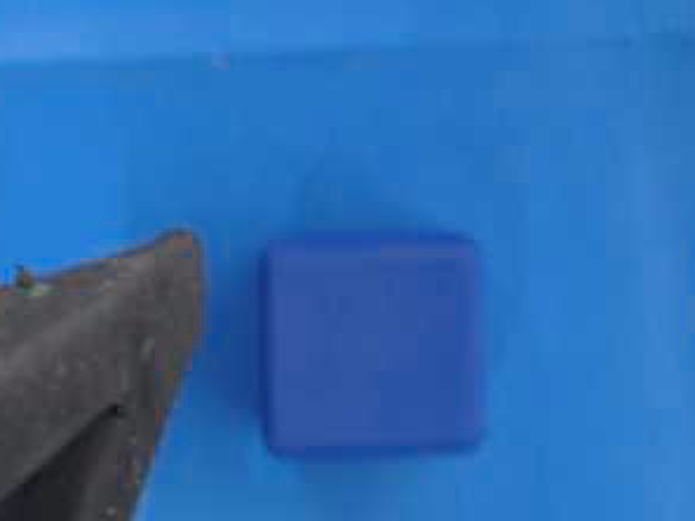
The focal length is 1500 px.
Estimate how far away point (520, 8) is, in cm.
30.9
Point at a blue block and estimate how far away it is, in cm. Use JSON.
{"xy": [374, 343], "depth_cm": 26.9}
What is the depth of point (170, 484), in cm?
30.5
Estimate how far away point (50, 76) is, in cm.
30.5
